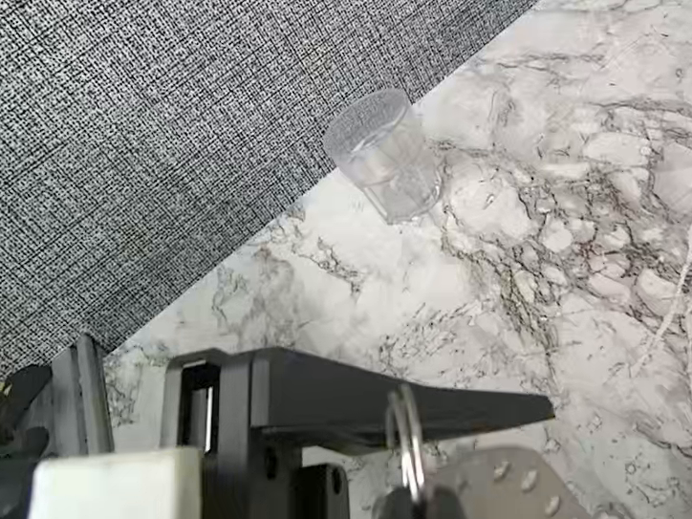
Input: The spot at pixel (277,313) vs the spot at pixel (124,461): is the first one nearer the camera? True or false?
Output: false
Input: Give the depth of the spot at pixel (164,501) relative to the camera. Roughly is fine.
Output: 107 millimeters
Input: quick q: the spot at pixel (128,174) farther from cam than the spot at pixel (87,488)? True or false?
Output: true
Input: Let me know the depth of the spot at pixel (263,170). Roughly is fine.
Output: 755 millimeters
Input: the camera and the spot at pixel (295,306) more than 770 millimeters apart? True or false?
Output: false
Input: Please determine how far apart the spot at pixel (277,313) and the spot at pixel (295,306) are. Roughly is fine.
Output: 20 millimeters
